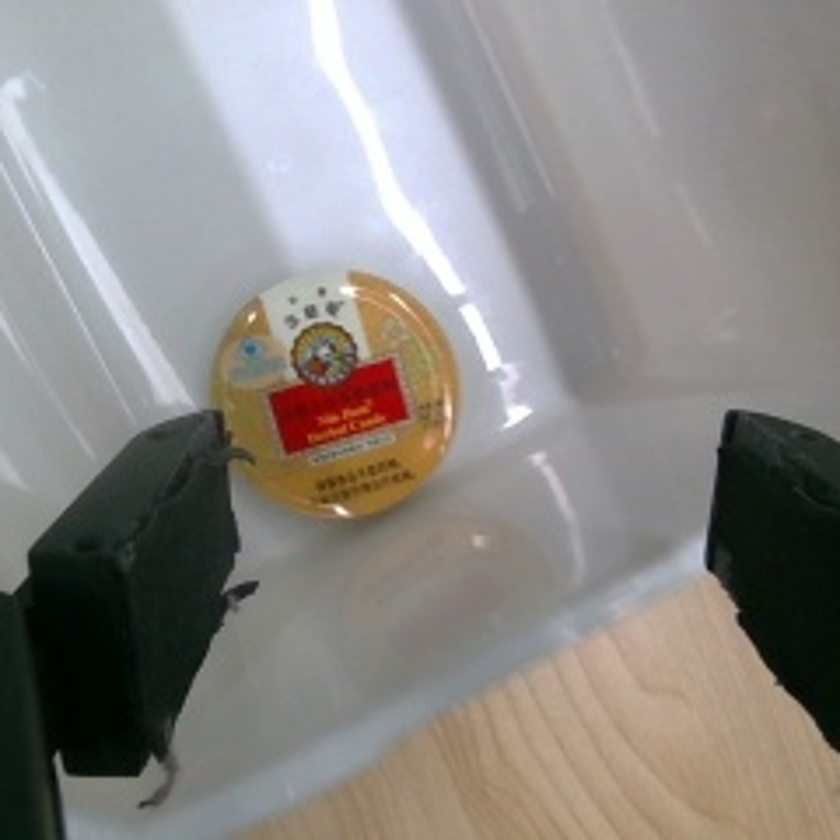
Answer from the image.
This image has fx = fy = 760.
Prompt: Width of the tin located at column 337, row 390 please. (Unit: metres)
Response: 0.068 m

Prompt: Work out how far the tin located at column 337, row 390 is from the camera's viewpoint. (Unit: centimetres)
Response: 21.5 cm

